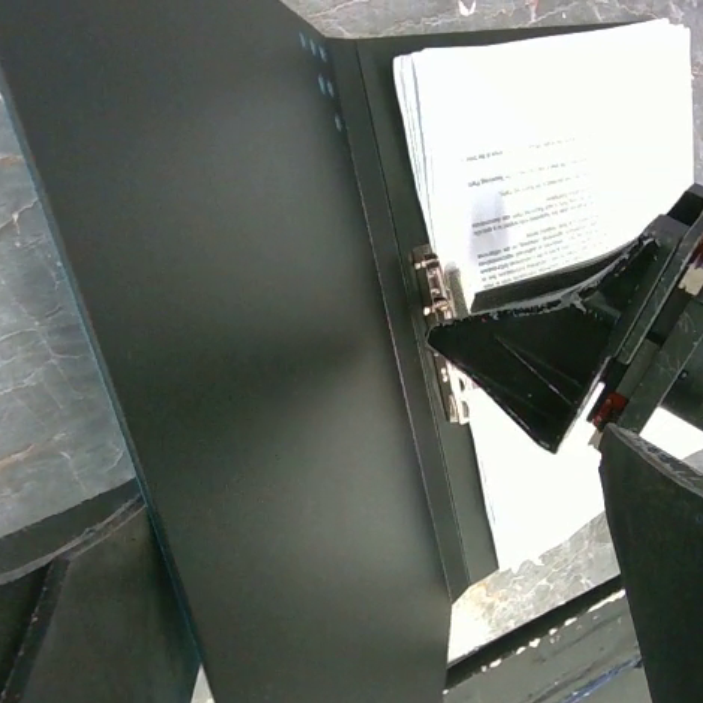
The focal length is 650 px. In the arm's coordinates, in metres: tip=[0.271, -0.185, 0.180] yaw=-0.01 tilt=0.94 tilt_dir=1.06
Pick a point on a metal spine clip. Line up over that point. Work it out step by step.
Metal spine clip: pixel (434, 287)
Where the gripper would land: (217, 374)
Gap right in the picture ≈ 0.116 m
Gap up in the picture ≈ 0.039 m
Picture right, in the arm's axes = (cos(yaw), sin(yaw)) = (cos(-0.01), sin(-0.01)) = (1.000, -0.010)
Picture up, in the arm's axes = (-sin(yaw), cos(yaw)) = (0.010, 1.000)
Move = gap right * picture right + gap up * picture up = 0.116 * (1.000, -0.010) + 0.039 * (0.010, 1.000) = (0.116, 0.038) m
Target = tip + move = (0.271, -0.185) + (0.116, 0.038) = (0.387, -0.147) m
Distance to move = sqrt(0.116^2 + 0.038^2) = 0.122 m
Lined up before moving (within 0.02 m)? 0.122 >= 0.02, so no
